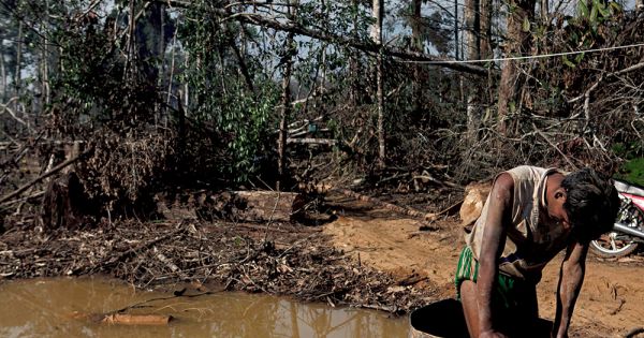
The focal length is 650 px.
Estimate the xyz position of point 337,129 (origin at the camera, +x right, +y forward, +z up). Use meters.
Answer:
(0.24, 10.20, 0.62)

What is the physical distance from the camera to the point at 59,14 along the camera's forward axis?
30.4ft

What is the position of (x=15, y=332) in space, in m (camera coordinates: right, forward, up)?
(-2.55, 5.44, -1.36)

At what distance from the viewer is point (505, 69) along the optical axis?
30.7 feet

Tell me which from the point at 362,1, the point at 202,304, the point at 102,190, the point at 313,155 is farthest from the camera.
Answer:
the point at 313,155

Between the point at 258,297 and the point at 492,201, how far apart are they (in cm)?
370

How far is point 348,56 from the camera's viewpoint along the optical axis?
30.5ft

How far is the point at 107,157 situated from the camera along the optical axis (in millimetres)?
7973

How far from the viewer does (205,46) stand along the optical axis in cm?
868

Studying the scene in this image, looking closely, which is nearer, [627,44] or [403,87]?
[627,44]

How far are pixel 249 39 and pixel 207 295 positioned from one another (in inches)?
173

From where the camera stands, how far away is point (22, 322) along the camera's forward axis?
563cm

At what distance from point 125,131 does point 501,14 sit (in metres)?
6.42

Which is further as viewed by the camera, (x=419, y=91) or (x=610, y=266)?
(x=419, y=91)

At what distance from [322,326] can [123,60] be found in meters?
5.39

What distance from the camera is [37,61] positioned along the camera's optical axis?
3494 centimetres

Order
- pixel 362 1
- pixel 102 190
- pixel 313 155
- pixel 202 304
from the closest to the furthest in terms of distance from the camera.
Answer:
pixel 202 304
pixel 102 190
pixel 362 1
pixel 313 155

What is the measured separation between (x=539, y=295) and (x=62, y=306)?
426cm

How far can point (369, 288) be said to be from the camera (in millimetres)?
5895

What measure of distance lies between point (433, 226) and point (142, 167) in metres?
3.66

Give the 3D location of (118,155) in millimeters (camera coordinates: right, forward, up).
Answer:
(-2475, 7957, 170)

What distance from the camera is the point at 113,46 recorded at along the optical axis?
897cm

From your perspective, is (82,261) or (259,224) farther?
(259,224)
